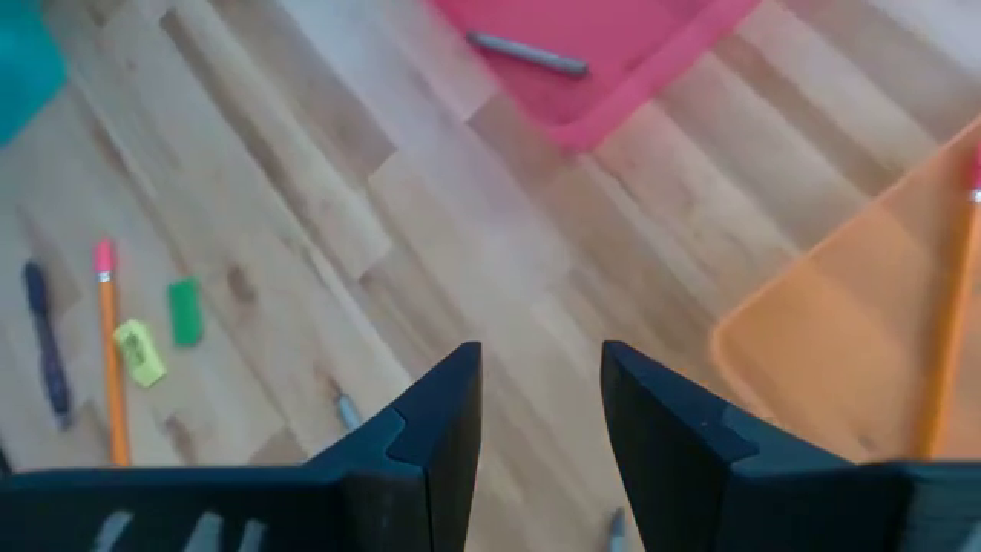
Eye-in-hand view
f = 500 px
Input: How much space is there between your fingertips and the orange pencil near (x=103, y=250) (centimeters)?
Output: 42
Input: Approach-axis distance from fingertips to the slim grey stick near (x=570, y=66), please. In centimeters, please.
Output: 23
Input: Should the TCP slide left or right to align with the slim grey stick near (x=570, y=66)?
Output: right
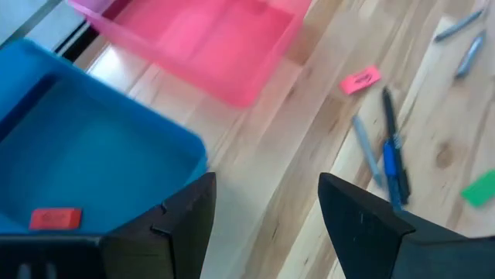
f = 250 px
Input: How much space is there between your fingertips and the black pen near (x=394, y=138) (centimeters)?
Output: 24
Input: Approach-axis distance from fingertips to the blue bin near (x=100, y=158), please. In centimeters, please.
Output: 17
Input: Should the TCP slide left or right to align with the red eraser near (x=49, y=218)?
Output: left
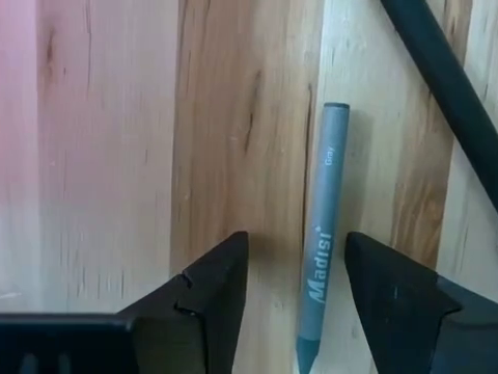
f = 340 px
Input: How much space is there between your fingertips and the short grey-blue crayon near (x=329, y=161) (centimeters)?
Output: 3
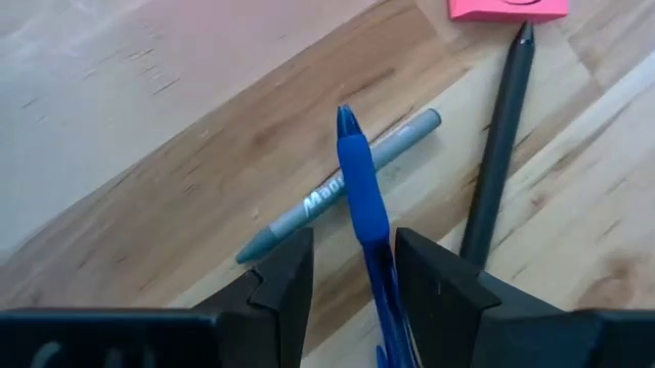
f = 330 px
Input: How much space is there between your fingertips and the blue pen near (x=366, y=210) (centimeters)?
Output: 1
